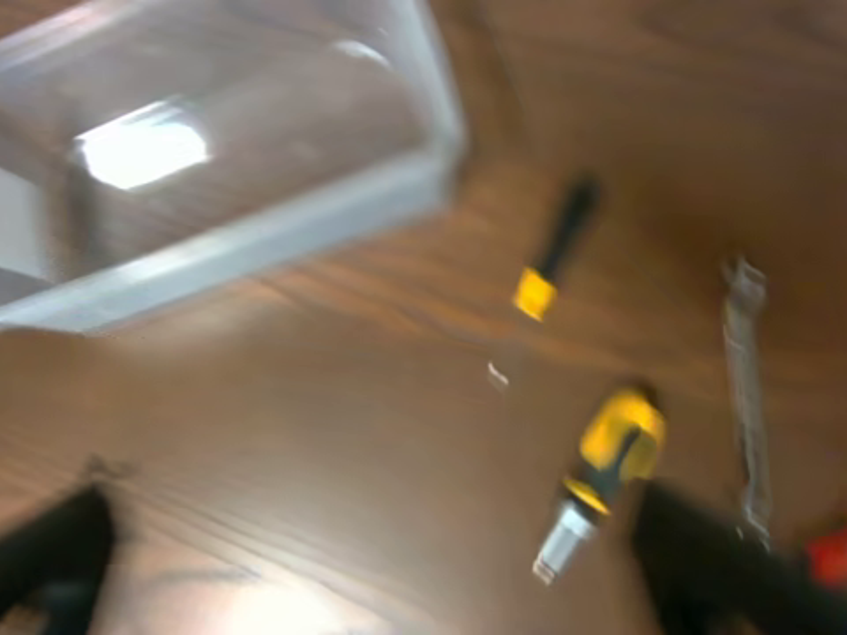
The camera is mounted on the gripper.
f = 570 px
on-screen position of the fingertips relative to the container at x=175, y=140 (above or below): Below
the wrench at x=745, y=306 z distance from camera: 35.0 cm
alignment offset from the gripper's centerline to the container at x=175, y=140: Left by 15.6 cm; up by 1.0 cm
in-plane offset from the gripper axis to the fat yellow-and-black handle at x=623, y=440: Right by 14.3 cm; down by 12.7 cm
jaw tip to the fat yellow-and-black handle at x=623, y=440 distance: 27.2 cm
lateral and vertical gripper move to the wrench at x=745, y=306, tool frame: Right by 23.0 cm; down by 6.9 cm
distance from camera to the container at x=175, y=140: 45.3 cm
